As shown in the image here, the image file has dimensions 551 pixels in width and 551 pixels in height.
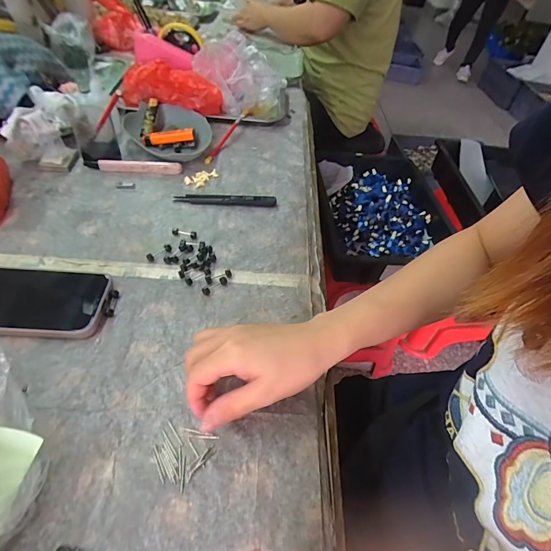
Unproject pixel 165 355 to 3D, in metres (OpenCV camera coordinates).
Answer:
(-0.101, 0.073, 0.335)

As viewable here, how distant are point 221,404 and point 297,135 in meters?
0.52

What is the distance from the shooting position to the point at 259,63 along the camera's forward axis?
0.66 m

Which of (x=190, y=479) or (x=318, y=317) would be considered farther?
(x=318, y=317)

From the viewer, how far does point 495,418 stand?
217 mm

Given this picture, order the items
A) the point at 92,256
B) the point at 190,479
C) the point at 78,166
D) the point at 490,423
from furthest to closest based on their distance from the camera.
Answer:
the point at 78,166 → the point at 92,256 → the point at 190,479 → the point at 490,423

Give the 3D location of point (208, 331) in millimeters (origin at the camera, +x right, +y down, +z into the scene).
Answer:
(-57, 47, 308)

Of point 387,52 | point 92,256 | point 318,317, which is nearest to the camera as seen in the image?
point 318,317

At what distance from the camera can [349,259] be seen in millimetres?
740

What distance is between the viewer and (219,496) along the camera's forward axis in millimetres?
262

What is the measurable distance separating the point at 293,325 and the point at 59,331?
0.702 ft

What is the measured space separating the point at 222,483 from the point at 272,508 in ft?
0.13

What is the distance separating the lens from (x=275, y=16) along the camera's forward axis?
987mm

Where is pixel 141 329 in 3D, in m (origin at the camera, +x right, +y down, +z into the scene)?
(-0.130, 0.052, 0.352)

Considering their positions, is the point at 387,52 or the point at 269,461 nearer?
the point at 269,461

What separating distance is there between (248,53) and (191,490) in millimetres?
705

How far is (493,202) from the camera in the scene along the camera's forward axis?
0.99 metres

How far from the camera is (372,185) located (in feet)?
3.31

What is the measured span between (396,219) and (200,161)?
0.53 meters

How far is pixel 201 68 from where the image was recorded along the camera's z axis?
61.9 centimetres

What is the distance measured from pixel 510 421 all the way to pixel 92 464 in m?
0.28

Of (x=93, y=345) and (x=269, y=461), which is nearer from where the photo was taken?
(x=269, y=461)

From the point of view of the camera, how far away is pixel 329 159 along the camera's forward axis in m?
1.01
